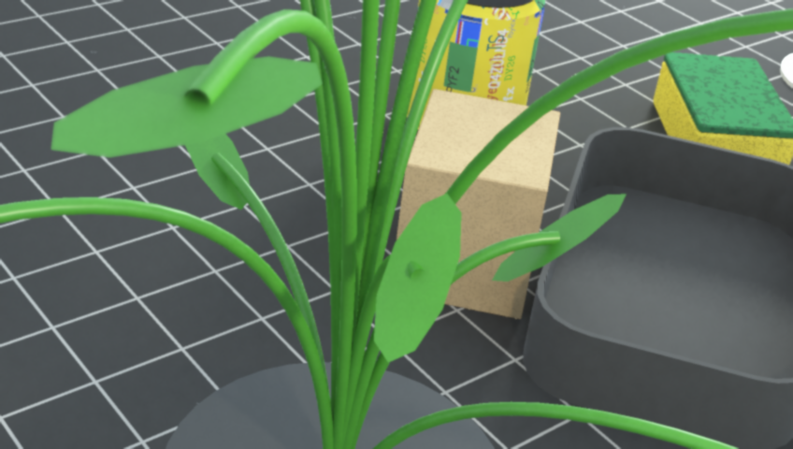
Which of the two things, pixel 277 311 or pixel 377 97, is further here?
pixel 277 311

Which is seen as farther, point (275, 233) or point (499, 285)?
point (499, 285)

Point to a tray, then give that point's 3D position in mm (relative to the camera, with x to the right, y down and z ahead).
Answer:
(674, 291), at (157, 38, 690)

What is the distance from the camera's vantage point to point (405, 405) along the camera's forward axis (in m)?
0.441

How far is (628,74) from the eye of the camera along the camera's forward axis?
0.918 metres

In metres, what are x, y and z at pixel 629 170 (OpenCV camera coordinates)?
(0.147, -0.034, 0.770)

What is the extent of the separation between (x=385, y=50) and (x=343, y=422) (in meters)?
0.128

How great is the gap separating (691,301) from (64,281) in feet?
1.126

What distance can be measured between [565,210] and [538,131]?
4.7 cm

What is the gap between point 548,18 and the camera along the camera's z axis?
98.7 centimetres

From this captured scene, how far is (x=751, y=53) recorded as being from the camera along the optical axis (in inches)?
38.23

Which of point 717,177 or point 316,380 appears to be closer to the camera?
point 316,380

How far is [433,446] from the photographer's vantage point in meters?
0.425

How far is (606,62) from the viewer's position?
265 millimetres

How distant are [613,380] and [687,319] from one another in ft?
0.320

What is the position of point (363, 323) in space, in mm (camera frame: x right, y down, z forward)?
(-10, 29, 355)

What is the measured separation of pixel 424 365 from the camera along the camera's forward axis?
0.620 m

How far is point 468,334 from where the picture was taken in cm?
64.4
